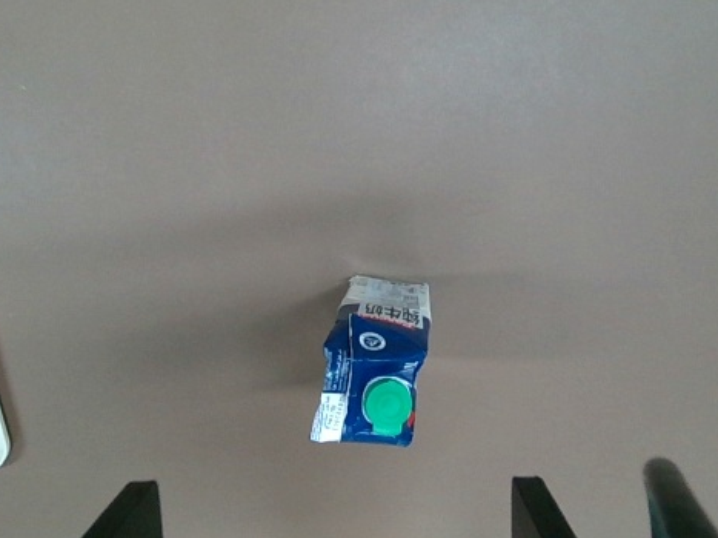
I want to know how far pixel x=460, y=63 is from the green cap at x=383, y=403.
0.312 meters
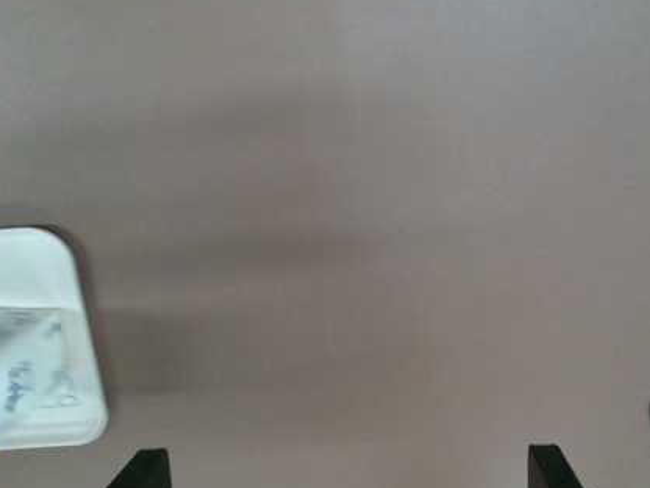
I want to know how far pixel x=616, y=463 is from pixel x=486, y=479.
0.135 meters
